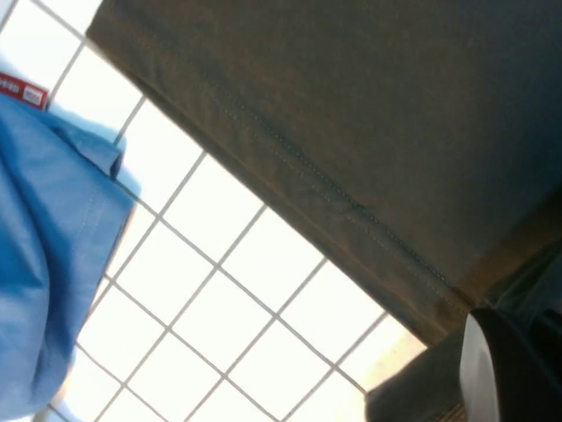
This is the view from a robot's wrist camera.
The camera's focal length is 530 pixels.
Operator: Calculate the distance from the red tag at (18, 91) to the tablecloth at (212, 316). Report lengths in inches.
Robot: 5.8 inches
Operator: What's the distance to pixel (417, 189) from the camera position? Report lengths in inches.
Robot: 8.9 inches
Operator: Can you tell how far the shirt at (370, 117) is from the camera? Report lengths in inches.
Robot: 8.8 inches
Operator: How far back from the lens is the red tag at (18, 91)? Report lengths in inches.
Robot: 10.7 inches
